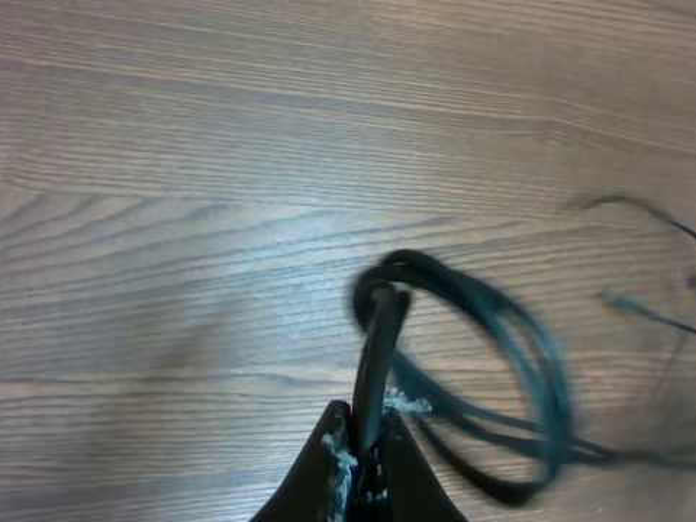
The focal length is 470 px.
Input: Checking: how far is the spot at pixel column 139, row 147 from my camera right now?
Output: About 34.2 centimeters from the camera.
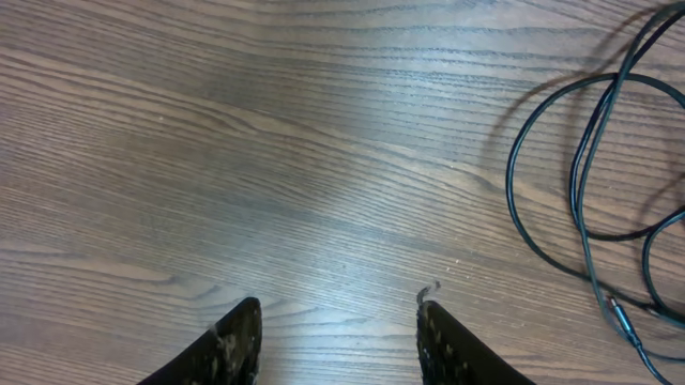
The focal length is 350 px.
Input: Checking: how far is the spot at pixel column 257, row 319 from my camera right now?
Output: About 9.2 centimeters from the camera.
